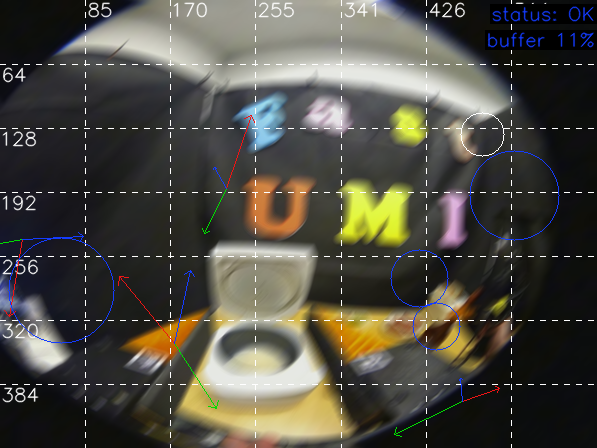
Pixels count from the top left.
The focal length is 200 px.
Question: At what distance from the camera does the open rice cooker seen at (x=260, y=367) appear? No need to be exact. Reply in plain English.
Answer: The depth of the open rice cooker seen at (x=260, y=367) is 37 centimeters.

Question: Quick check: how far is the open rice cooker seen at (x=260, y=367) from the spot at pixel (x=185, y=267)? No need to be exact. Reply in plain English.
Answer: distance from the open rice cooker seen at (x=260, y=367) to the spot at pixel (x=185, y=267) is roughly 71 centimeters

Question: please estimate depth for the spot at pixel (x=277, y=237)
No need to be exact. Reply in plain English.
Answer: Along the camera's viewing axis, the spot at pixel (x=277, y=237) is 94 centimeters out.

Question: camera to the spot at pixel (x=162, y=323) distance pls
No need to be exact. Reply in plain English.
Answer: The spot at pixel (x=162, y=323) is at a depth of 69 centimeters.

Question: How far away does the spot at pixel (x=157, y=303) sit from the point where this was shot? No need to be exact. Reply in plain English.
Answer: As far as I can tell, the spot at pixel (x=157, y=303) is 68 centimeters from the camera.

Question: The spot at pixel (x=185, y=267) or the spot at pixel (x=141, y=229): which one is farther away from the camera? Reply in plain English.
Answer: For the spot at pixel (x=185, y=267) versus the spot at pixel (x=141, y=229), the deeper object is the spot at pixel (x=185, y=267).

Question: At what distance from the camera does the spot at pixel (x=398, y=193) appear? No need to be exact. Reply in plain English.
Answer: Seen from the camera, the spot at pixel (x=398, y=193) lies at a depth of 88 centimeters.

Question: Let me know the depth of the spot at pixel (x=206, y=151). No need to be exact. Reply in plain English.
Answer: Relative to the camera, the spot at pixel (x=206, y=151) sits at a depth of 94 centimeters.

